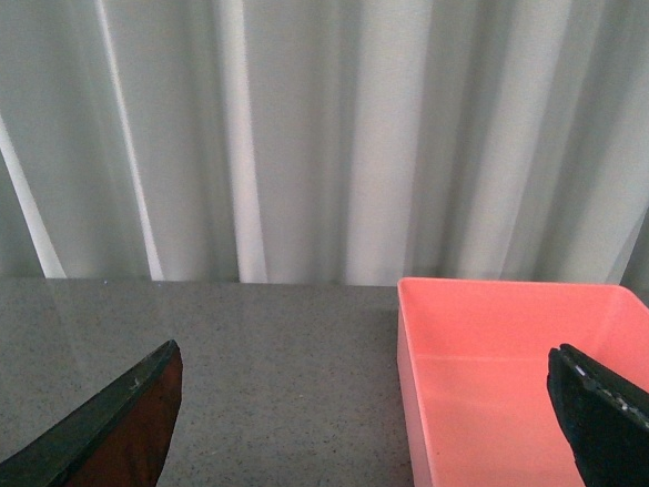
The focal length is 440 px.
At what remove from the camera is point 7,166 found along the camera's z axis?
572mm

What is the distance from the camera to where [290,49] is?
510mm

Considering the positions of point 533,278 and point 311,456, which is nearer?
point 311,456

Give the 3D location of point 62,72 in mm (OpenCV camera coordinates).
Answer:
(-328, -214, 553)

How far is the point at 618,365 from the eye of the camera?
473 millimetres

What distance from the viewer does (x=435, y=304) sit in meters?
0.495

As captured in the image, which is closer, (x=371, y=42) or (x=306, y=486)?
(x=306, y=486)

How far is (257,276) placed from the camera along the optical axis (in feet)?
2.167

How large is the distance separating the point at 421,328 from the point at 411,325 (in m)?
0.013

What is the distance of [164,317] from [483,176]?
45.9 cm

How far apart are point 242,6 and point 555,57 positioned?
343mm

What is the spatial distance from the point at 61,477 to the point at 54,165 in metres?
0.638

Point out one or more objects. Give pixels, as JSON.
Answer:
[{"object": "pink bin", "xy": [497, 384]}]

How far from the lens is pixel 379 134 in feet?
1.818

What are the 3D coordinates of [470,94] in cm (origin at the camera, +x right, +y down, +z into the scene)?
(18.3, -18.6, 55.7)

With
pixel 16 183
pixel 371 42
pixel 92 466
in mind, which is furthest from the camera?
pixel 16 183

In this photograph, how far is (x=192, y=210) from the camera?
0.631 m

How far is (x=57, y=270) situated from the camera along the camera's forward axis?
658 mm
